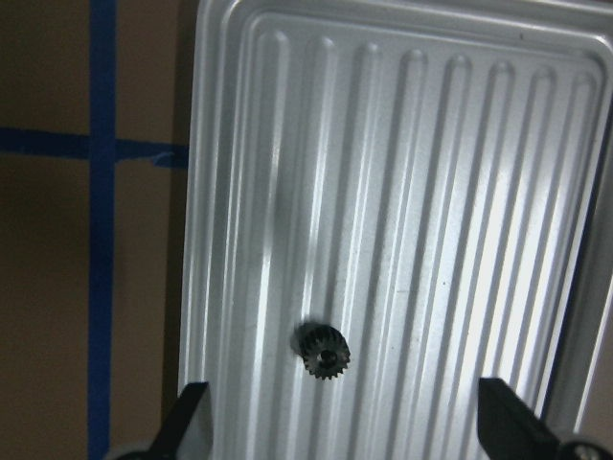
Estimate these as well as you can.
The picture puts the surface at <99, 181> at a depth of 7.3 inches.
Relative to the camera, the surface at <552, 115> sits at a depth of 8.0 inches.
The estimated distance from the surface at <384, 425> to the surface at <266, 308> is 3.5 inches.
The scene depth at the surface at <116, 257> is 7.6 inches.
The surface at <561, 152> appears at a camera distance of 8.2 inches.
The real-world distance between the surface at <482, 369> and the surface at <552, 115> is approximately 5.0 inches.
The distance separating the surface at <116, 257> and the surface at <561, 152> is roughly 8.2 inches.
